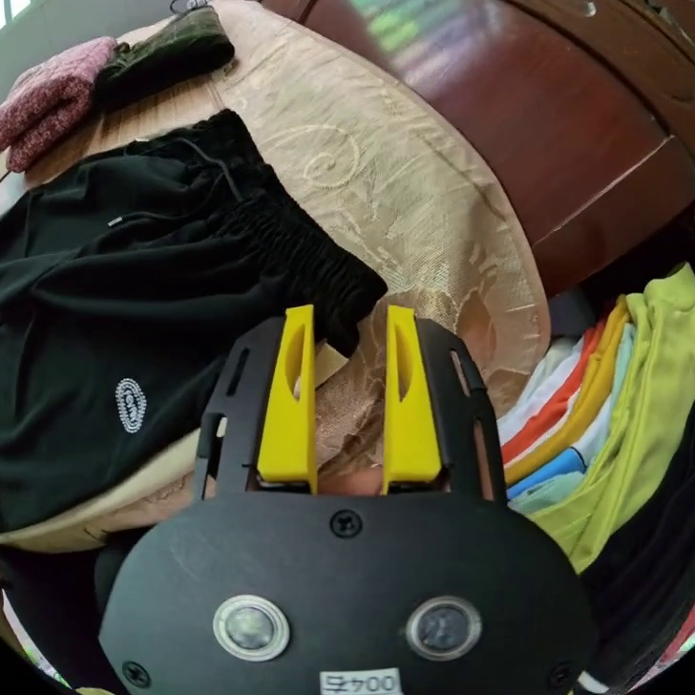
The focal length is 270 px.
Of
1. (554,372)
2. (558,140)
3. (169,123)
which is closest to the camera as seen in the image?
(558,140)

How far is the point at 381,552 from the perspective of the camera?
4.4 centimetres

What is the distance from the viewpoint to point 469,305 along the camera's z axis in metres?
0.220

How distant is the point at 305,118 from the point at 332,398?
1.153 feet

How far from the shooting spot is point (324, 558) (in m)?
0.043

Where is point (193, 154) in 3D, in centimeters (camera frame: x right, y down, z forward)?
(-20.3, -24.5, 25.3)

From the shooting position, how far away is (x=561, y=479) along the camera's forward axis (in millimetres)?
124

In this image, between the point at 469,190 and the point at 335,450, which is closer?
the point at 469,190

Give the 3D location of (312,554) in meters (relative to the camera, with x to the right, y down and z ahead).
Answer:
(-0.007, 0.041, 0.044)

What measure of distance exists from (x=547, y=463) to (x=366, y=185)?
0.967ft

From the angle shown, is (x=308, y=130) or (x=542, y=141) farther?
(x=308, y=130)

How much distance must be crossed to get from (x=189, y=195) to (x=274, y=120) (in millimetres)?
185

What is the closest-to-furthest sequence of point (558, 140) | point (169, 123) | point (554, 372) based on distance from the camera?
point (558, 140), point (554, 372), point (169, 123)

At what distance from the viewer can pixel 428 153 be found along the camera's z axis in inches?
8.28

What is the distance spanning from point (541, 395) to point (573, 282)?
11.7 cm

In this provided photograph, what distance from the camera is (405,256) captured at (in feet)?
0.786

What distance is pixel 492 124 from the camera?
18.9cm

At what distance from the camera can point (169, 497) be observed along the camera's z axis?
210 millimetres

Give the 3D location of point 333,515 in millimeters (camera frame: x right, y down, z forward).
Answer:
(-3, 35, 50)

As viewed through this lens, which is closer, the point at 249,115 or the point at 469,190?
the point at 469,190

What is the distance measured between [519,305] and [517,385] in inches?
3.75

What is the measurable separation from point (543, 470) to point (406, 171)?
27.5cm

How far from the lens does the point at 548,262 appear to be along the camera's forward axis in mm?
209
